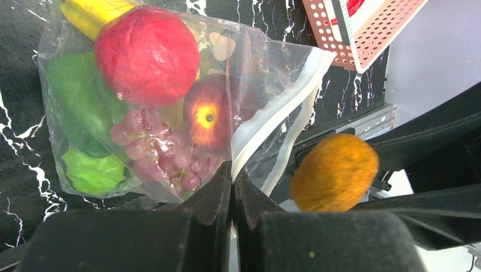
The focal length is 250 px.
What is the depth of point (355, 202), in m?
0.146
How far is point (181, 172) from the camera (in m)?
0.215
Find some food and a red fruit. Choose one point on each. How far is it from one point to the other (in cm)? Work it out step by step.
Food: pixel (334, 175), depth ≈ 14.3 cm
Red fruit: pixel (146, 50), depth ≈ 17.4 cm
Offset across the image ≈ 14.8 cm
Depth offset = 17.4 − 14.3 = 3.1 cm
Total distance = √(offset across the image² + depth offset²) = √(14.8² + 3.1²) = 15.1 cm
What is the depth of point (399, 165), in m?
0.180
